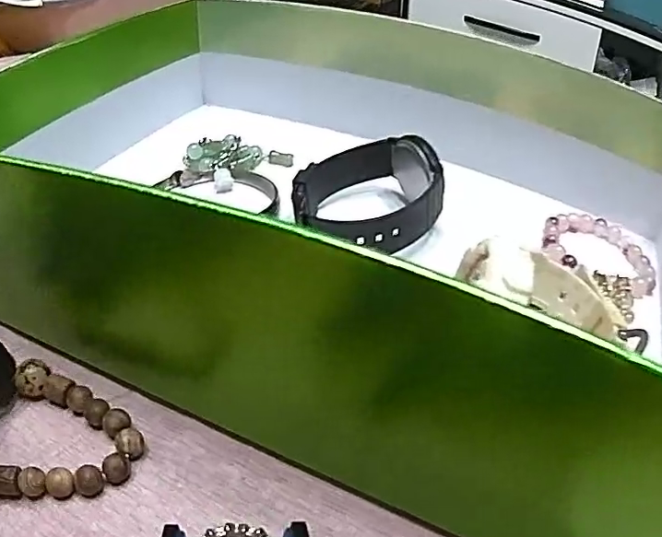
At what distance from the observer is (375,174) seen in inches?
10.16

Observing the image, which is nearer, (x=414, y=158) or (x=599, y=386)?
(x=599, y=386)

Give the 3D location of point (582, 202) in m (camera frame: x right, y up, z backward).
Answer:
(0.129, 0.039, -0.273)

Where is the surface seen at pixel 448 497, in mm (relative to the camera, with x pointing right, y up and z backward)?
(29, -52, -123)

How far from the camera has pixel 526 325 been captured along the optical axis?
0.295 feet

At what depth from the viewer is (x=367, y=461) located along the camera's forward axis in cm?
13.0

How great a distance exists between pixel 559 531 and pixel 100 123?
0.26m

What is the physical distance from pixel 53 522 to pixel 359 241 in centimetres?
13.9

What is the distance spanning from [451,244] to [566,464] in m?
0.14

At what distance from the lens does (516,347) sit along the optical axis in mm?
93

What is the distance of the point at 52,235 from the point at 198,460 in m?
0.07

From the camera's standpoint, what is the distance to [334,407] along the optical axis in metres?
0.12

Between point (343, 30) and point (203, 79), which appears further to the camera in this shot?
point (203, 79)

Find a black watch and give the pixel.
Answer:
(371, 192)

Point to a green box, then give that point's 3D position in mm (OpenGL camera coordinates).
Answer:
(338, 353), at (2, -17, -114)

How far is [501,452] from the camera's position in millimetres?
108

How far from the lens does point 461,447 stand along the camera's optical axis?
0.11 m

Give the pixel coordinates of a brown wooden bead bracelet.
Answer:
(53,445)

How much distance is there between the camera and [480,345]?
96 millimetres

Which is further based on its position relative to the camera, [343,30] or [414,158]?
[343,30]
